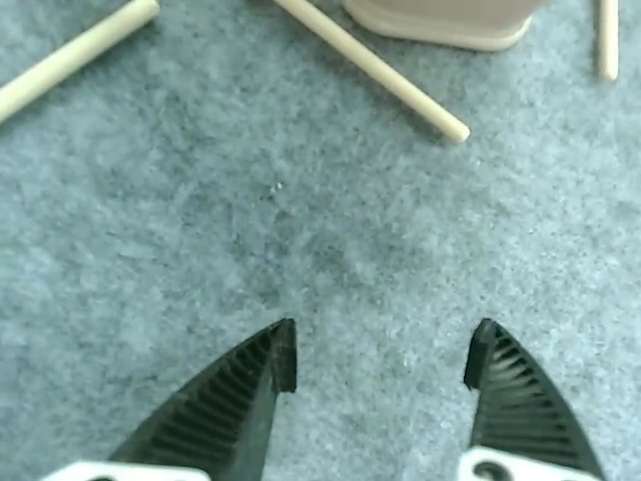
How far back is pixel x=452, y=62 relative to pixel x=106, y=322, as seen by the camera? Give it in m.
0.036
How far back is pixel x=601, y=239 relative to pixel x=335, y=181, as seen by the camera? Give it in m.
0.028
Checking: how far is pixel x=601, y=239 from pixel x=515, y=261? Give it in m.
0.042
Pixel x=311, y=282 — depth? Give it in m.
0.155
Say the depth of pixel x=270, y=104. Give it in m.
0.155
Let me know the depth of pixel x=515, y=261. Give it in m.
0.176
